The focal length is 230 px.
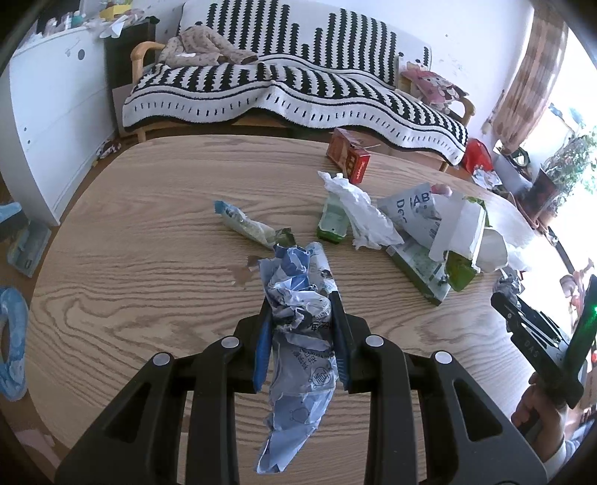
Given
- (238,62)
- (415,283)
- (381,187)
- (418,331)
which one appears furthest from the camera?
(238,62)

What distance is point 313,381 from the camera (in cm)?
9.0

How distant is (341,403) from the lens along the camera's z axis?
0.157 meters

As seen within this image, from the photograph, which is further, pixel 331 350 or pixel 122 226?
pixel 122 226

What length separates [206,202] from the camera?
27.1cm

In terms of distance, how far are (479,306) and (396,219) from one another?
0.186 metres

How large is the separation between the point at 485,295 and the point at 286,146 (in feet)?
1.382

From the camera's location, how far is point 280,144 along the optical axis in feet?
1.280

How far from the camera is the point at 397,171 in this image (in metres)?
0.419

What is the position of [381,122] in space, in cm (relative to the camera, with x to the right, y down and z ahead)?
(34.8, -50.6, 83.2)

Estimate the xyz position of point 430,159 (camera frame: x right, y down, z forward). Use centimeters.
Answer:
(70.0, -44.5, 102.3)

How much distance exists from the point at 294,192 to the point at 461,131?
3.820ft

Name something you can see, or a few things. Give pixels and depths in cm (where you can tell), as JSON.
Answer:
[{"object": "foil snack wrapper", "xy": [246, 223], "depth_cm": 23.5}, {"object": "white tissue", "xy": [358, 208], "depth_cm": 23.8}, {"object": "wooden table", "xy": [149, 238], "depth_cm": 22.1}, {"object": "white cabinet", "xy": [56, 123]}, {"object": "small spill", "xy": [243, 272], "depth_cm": 22.1}, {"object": "red box", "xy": [349, 155], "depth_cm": 32.5}]

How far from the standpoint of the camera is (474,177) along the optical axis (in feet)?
5.813

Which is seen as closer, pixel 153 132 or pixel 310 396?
pixel 310 396

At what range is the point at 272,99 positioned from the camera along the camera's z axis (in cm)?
69.5

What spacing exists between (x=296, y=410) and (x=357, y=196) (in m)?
0.202

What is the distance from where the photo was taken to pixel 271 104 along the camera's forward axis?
705 millimetres
